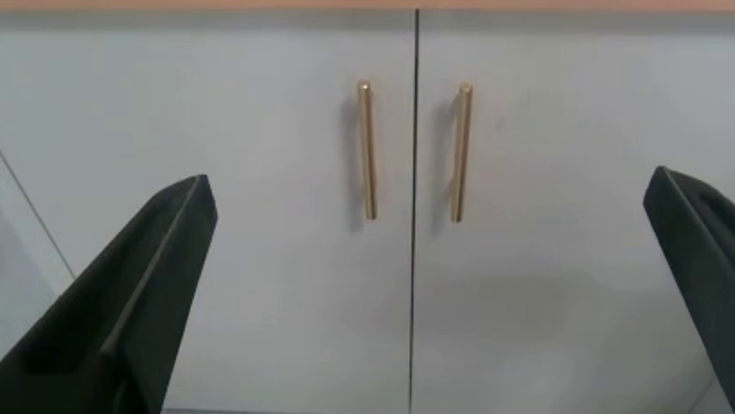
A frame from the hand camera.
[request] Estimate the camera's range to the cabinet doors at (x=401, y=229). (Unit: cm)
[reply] 58.2cm or so.
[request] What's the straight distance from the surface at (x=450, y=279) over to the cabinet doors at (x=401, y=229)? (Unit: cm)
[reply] Approximately 9.6cm.
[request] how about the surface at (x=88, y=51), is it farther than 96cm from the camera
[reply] no
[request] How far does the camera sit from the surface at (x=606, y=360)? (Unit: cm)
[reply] Approximately 73.8cm.
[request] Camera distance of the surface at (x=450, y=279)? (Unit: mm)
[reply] Roughly 636mm.
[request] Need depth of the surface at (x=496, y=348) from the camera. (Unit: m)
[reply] Its depth is about 0.726m.
